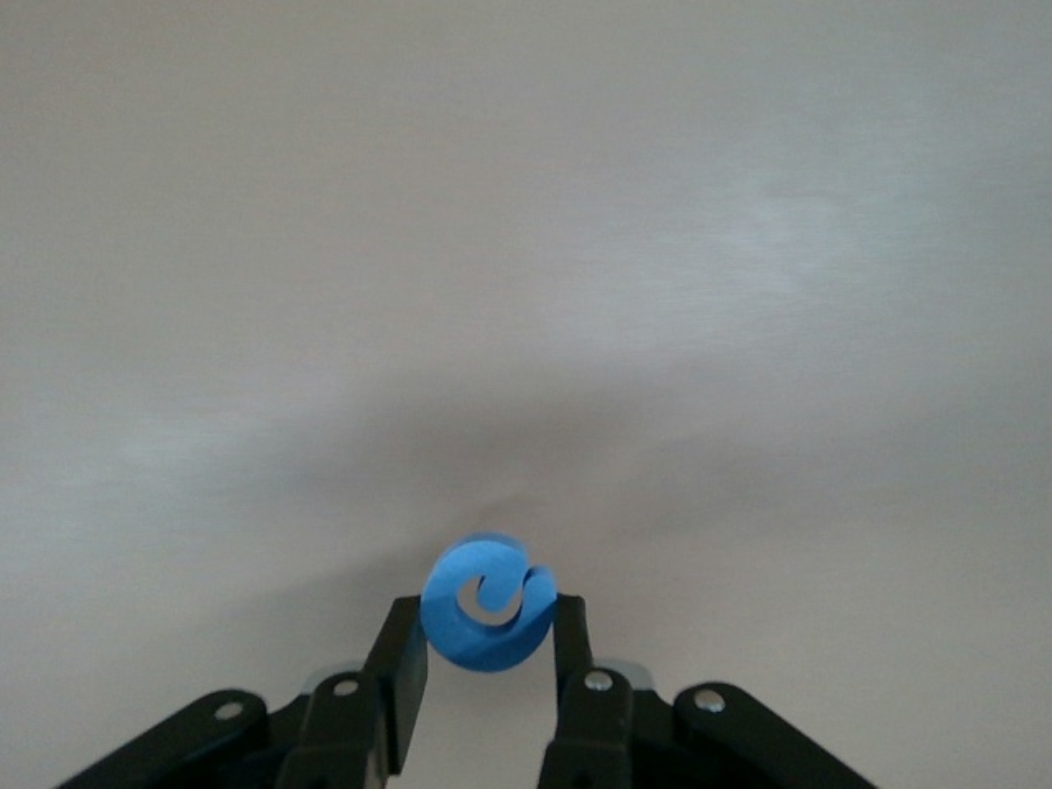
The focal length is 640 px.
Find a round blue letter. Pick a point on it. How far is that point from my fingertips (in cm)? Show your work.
Where the fingertips would meet: at (488, 628), depth ≈ 16.4 cm
Round blue letter: at (485, 602), depth ≈ 15.2 cm
Forward = object depth − fingertip depth = 15.2 − 16.4 = -1.2 cm
Right of the fingertips ≈ 0.0 cm
Down from the fingertips ≈ -1.1 cm
Distance = √(forward² + right² + down²) = √((-1.2)² + 0.0² + (-1.1)²) = 1.6 cm
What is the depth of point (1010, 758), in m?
0.22
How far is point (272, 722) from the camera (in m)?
0.11
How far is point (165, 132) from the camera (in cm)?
22.7
